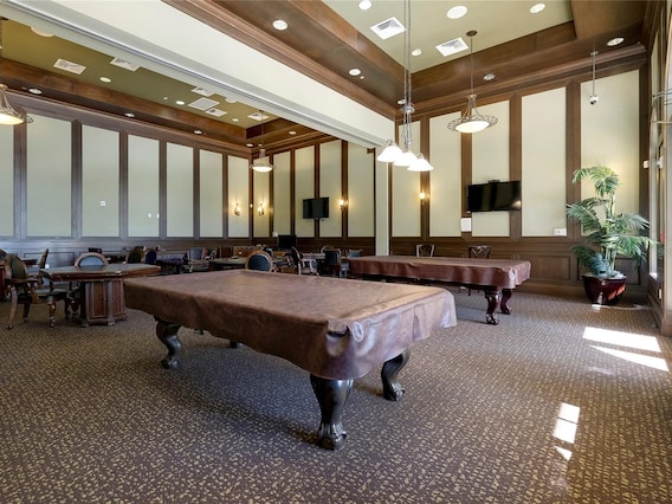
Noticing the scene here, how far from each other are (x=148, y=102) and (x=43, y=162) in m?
2.70

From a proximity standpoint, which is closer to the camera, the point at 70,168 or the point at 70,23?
the point at 70,23

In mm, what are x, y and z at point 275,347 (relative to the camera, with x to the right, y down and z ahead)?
(-307, 476, 1671)

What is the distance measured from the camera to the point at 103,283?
4.29 meters

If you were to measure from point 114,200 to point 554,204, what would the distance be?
389 inches

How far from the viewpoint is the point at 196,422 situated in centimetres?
202

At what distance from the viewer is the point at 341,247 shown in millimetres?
9711

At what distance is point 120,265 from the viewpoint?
4.76m

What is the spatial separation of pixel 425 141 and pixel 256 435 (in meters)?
7.56

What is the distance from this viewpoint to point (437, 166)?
786cm

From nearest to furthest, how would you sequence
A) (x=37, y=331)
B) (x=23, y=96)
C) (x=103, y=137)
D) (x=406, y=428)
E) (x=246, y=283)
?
(x=406, y=428), (x=246, y=283), (x=37, y=331), (x=23, y=96), (x=103, y=137)

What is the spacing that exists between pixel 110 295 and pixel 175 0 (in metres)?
3.77

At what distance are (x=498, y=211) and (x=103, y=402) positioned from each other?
7.16 meters

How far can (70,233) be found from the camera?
7.53 meters

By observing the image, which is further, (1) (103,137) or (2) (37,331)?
(1) (103,137)

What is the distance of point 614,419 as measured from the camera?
2131mm

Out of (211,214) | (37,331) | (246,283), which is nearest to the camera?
(246,283)

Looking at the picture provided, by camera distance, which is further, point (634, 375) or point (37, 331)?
point (37, 331)

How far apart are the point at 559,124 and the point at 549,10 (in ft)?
6.75

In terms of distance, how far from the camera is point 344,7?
16.4 feet

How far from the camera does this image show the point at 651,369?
2.90 metres

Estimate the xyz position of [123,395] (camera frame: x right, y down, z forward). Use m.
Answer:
(-1.53, 1.03, 2.35)

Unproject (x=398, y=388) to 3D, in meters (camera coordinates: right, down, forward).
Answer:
(0.42, 0.95, 2.35)
